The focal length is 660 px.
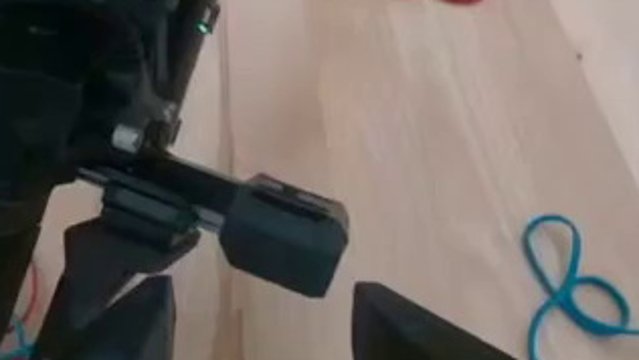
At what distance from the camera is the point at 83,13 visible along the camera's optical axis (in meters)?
0.15

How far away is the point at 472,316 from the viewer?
0.940 feet

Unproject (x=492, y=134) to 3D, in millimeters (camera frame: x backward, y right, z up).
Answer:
(-344, 83, 22)

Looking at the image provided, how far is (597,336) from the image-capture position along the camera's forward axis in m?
0.29

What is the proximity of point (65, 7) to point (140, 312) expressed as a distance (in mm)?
96

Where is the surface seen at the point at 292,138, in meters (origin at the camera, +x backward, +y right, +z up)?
(-0.333, -0.015, 0.021)

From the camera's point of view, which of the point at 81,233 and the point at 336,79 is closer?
the point at 81,233

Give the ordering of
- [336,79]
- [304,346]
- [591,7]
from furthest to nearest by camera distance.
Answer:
[591,7]
[336,79]
[304,346]

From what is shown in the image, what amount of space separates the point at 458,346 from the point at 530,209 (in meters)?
0.25

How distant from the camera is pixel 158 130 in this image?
19.2 centimetres

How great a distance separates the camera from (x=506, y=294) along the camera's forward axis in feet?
0.96

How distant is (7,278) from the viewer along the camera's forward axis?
0.688ft

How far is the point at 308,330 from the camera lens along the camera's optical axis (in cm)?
27.5

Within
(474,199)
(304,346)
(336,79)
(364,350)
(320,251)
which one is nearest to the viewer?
(364,350)

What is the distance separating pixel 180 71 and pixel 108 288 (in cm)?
7.1

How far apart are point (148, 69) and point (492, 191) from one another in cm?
19.7

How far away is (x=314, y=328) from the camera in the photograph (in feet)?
0.91

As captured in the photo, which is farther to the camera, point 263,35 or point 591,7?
point 591,7

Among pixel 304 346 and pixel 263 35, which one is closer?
pixel 304 346

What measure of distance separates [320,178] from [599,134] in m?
0.14

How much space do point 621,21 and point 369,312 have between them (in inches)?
14.00

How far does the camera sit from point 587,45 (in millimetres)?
387

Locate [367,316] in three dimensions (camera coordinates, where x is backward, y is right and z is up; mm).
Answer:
(-100, 7, -20)
